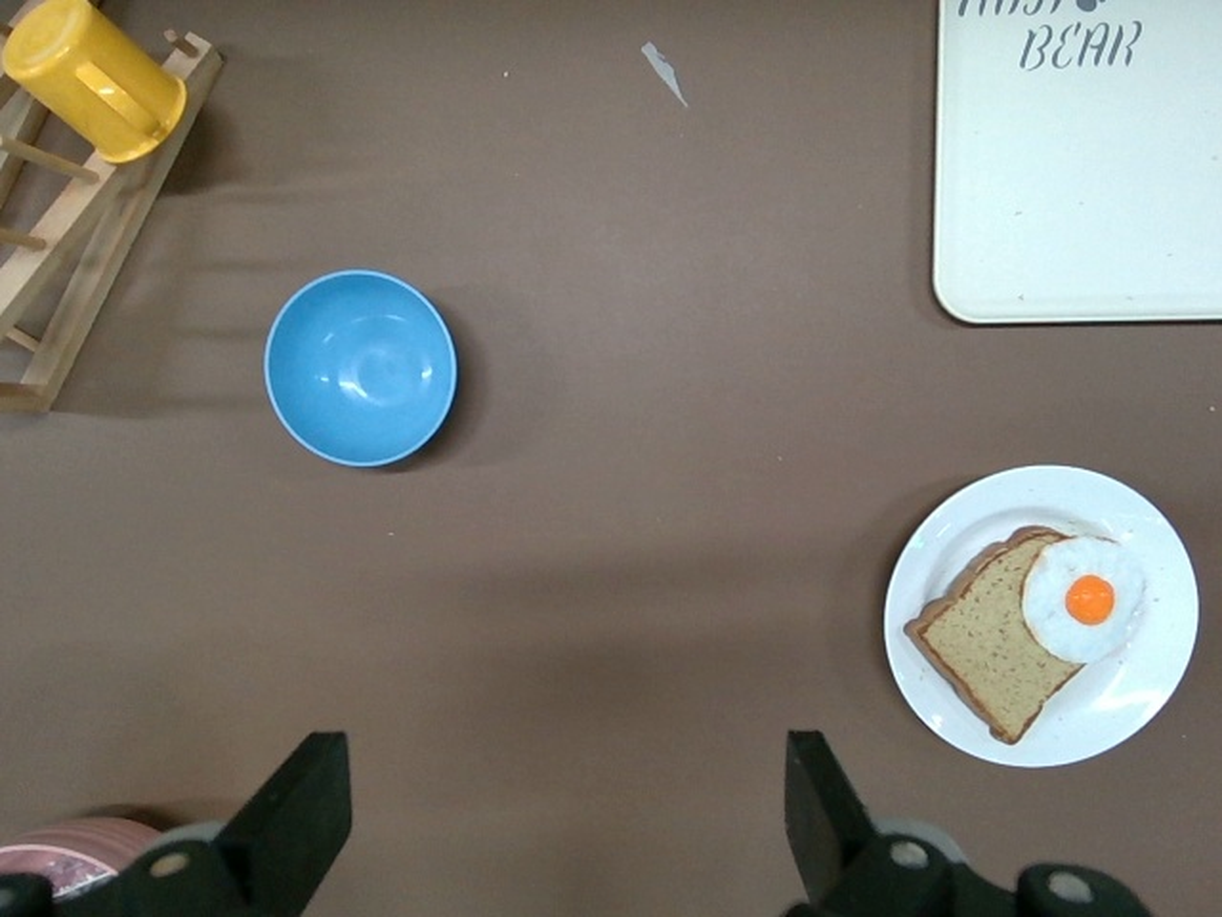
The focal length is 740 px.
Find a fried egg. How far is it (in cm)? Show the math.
Position in the image: (1083, 587)
Edge pixels: (1053, 654), (1110, 541)
Span in the image = √((1110 − 1053)² + (654 − 541)²) = 127 px
Physical span ≈ 8.9 cm
Depth = focal length × physical span / span in the image = 740 × 8.9 / 127 = 51.9 cm
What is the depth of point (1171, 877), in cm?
56.8
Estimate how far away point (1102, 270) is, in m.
0.53
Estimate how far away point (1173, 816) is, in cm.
56.5
